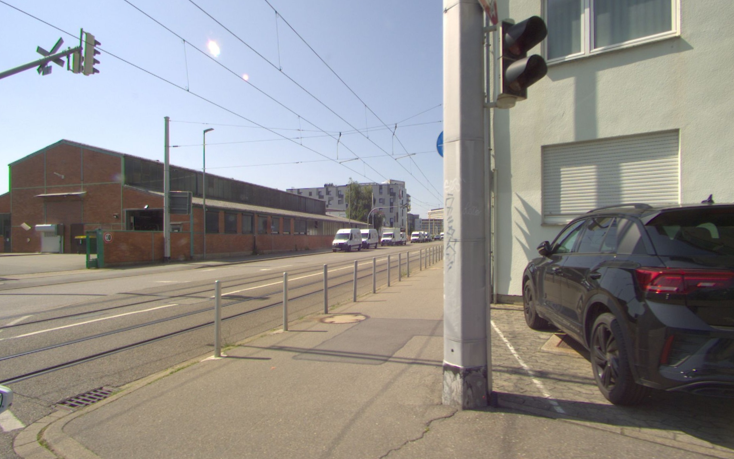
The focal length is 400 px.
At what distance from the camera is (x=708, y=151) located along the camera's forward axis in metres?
5.99

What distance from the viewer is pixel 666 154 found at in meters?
6.33

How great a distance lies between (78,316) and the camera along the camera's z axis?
24.8 ft

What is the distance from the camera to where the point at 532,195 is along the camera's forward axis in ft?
24.2

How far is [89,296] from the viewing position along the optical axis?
10.7 meters

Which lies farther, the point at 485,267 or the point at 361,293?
the point at 361,293

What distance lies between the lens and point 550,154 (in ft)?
23.9

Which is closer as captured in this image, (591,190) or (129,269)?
(591,190)

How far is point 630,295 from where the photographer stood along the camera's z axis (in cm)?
284

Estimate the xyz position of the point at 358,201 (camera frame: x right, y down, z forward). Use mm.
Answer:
(-1602, -5269, 77689)

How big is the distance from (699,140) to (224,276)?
1621cm

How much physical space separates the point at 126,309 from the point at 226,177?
36.8 m

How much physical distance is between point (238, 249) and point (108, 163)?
11735 mm

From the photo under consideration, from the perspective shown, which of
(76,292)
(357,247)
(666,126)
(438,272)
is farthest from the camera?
(357,247)

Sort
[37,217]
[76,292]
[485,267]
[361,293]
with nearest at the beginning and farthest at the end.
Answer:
1. [485,267]
2. [361,293]
3. [76,292]
4. [37,217]

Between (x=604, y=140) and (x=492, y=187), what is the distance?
485 centimetres

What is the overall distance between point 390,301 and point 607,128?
5163 mm

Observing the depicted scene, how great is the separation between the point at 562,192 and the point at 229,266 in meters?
20.7

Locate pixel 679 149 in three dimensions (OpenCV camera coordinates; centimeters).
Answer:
(486, -119, 624)

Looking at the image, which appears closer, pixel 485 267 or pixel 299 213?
pixel 485 267

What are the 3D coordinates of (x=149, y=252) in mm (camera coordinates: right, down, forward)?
(-13669, 1386, 24688)

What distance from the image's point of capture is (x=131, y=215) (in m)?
30.5

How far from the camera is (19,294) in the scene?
471 inches
